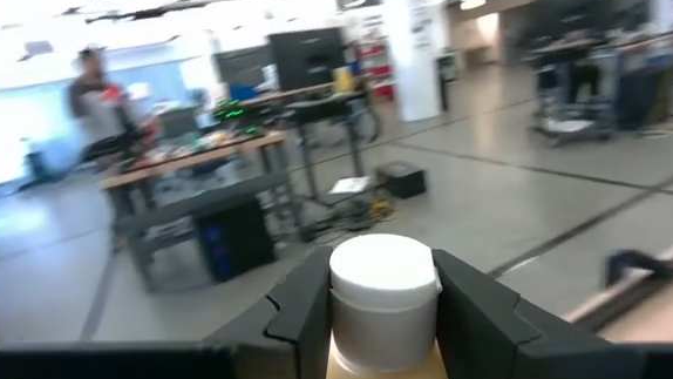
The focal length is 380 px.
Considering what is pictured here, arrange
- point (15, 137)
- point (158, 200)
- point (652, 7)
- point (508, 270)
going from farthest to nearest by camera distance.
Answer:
point (15, 137) > point (652, 7) > point (158, 200) > point (508, 270)

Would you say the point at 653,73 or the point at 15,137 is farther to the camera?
the point at 15,137

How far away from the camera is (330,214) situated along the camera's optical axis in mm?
3242

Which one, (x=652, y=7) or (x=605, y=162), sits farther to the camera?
(x=652, y=7)

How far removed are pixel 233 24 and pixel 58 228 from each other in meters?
3.244

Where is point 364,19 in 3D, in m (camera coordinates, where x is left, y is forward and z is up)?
(-0.411, 5.668, 2.520)

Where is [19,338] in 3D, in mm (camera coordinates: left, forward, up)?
(1963, 2355, -923)

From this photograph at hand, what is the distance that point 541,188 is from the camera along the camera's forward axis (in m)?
2.950

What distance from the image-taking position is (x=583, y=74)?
3877 mm

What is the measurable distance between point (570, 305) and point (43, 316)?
3164mm

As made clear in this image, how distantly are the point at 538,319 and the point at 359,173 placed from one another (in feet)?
11.447

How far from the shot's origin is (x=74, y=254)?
137.56 inches

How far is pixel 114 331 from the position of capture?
2.223 metres

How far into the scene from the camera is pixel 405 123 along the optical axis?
6028mm

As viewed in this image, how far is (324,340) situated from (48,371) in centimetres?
5.8

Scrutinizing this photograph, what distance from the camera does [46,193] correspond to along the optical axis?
5.399 meters

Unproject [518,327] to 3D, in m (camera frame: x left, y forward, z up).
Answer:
(-0.031, 0.062, -0.023)

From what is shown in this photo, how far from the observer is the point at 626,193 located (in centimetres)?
257.6

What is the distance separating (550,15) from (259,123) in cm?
292.8

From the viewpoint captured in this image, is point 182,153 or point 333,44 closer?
point 182,153

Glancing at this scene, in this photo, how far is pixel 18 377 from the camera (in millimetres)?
37

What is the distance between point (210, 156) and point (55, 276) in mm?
1814

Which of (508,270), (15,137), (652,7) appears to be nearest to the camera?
(508,270)
